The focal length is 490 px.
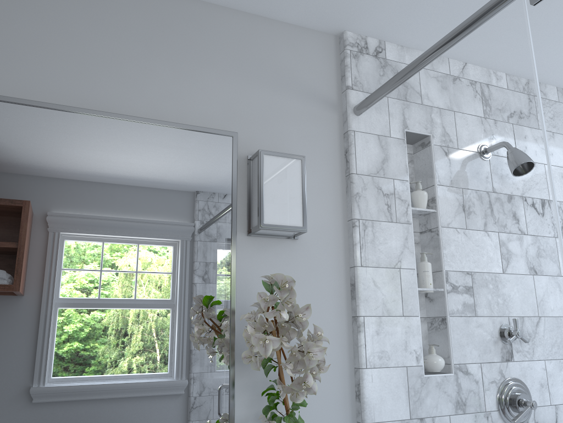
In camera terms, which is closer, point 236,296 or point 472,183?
point 236,296

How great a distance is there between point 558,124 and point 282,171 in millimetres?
4446

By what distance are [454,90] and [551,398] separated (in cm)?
325

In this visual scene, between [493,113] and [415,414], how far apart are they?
3163 mm

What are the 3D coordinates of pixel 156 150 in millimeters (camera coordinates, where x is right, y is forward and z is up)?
(-372, 1449, 182)

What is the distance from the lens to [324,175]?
1697mm

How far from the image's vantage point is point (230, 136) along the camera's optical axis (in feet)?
5.11

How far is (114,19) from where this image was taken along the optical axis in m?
1.52

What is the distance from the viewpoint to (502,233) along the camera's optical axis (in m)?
4.56

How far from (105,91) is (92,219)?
399mm

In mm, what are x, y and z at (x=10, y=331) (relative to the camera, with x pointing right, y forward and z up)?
(-666, 1196, -293)

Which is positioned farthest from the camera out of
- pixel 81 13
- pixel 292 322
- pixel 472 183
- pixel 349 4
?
pixel 472 183

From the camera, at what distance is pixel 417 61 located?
4.73ft

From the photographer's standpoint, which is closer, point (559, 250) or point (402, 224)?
point (559, 250)

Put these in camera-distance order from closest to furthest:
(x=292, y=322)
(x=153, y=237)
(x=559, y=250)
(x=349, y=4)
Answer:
(x=292, y=322) → (x=153, y=237) → (x=349, y=4) → (x=559, y=250)

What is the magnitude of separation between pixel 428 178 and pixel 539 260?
136cm

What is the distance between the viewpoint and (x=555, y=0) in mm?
4733

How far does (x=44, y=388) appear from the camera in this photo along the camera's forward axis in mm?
1197

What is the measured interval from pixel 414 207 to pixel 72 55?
4.18 metres

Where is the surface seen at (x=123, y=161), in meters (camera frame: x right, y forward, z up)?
(-0.45, 1.40, 0.14)

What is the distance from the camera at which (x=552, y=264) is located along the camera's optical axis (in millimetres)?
4277

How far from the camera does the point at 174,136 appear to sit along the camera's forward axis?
148cm

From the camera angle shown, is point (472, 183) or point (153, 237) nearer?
point (153, 237)
